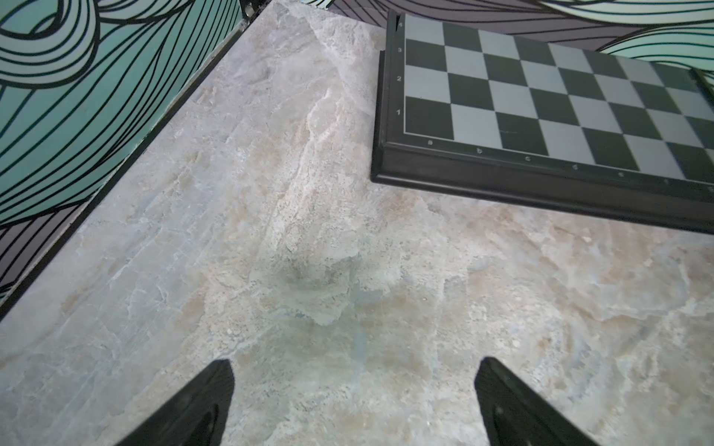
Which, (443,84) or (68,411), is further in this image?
(443,84)

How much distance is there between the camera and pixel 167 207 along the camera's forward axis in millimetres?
192

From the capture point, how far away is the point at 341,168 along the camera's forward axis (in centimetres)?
22.6

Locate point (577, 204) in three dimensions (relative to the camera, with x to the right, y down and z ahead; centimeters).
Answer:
(20.4, -2.0, 22.5)

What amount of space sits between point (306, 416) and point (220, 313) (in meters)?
0.08

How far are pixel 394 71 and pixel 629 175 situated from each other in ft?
0.69

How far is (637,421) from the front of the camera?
0.16 meters

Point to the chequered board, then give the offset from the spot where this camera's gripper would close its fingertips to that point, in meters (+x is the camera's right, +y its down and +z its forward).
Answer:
[542, 97], offset (0.177, -0.164, 0.138)

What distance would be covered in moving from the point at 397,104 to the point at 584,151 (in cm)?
16.1

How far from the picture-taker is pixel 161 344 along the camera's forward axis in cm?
15.6

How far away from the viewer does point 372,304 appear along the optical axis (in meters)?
0.18

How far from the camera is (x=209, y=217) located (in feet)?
0.63

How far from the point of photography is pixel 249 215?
0.647 feet

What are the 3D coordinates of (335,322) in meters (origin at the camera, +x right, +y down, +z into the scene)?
(-0.011, 0.061, 0.171)

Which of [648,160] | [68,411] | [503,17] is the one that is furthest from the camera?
[503,17]

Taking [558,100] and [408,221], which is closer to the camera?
[408,221]

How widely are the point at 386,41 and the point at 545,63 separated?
167mm

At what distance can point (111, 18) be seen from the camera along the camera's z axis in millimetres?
215
